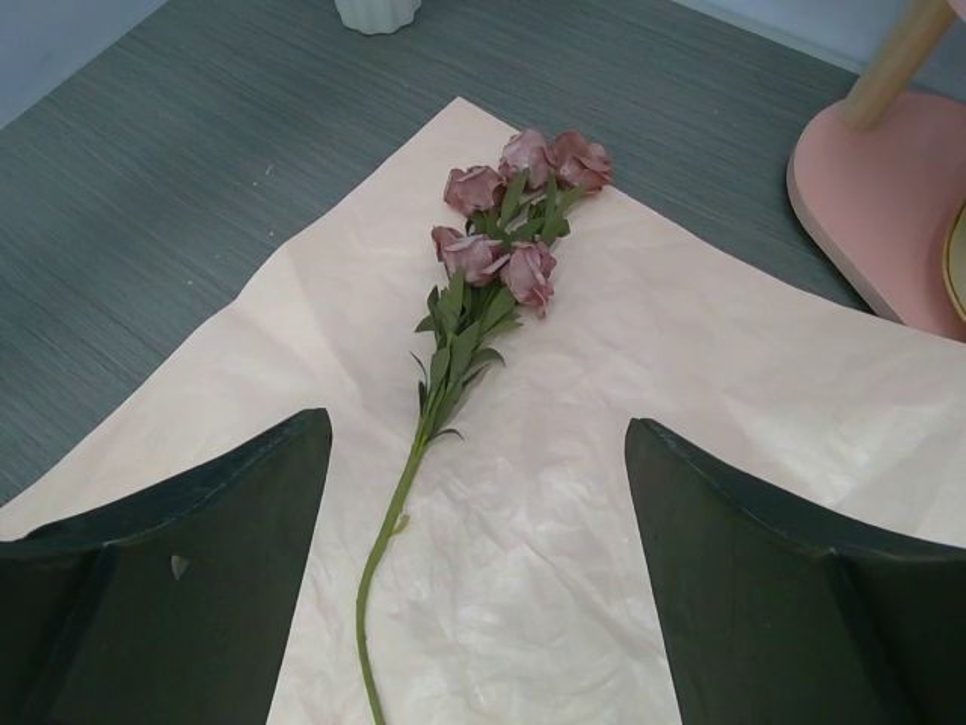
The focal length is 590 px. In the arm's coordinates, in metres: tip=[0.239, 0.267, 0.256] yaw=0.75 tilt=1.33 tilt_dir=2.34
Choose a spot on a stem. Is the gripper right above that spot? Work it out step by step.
Stem: at (420, 444)
Spot straight below the gripper: (505, 561)
Error right in the picture ~ -0.055 m
Error up in the picture ~ 0.070 m
Picture right, in the arm's axes = (cos(yaw), sin(yaw)) = (cos(0.75), sin(0.75)) = (0.732, 0.682)
Picture up, in the arm's axes = (-sin(yaw), cos(yaw)) = (-0.682, 0.732)
Move = error right * picture right + error up * picture up = -0.055 * (0.732, 0.682) + 0.070 * (-0.682, 0.732) = (-0.088, 0.014) m
Target = tip + move = (0.239, 0.267) + (-0.088, 0.014) = (0.151, 0.281) m
Length of the move = sqrt((-0.088)**2 + 0.014**2) = 0.089 m
Lined up (within 0.02 m)? 0.089 >= 0.02, so no
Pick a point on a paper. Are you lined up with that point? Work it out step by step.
Paper: at (510, 604)
Spot straight below the gripper: (505, 561)
Error right in the picture ~ 0.002 m
Error up in the picture ~ -0.024 m
Picture right, in the arm's axes = (cos(yaw), sin(yaw)) = (cos(0.75), sin(0.75)) = (0.732, 0.682)
Picture up, in the arm's axes = (-sin(yaw), cos(yaw)) = (-0.682, 0.732)
Move = error right * picture right + error up * picture up = 0.002 * (0.732, 0.682) + (-0.024) * (-0.682, 0.732) = (0.018, -0.016) m
Target = tip + move = (0.239, 0.267) + (0.018, -0.016) = (0.257, 0.251) m
Length of the move = sqrt(0.018**2 + (-0.016)**2) = 0.024 m
Lined up (within 0.02 m)? 0.024 >= 0.02, so no
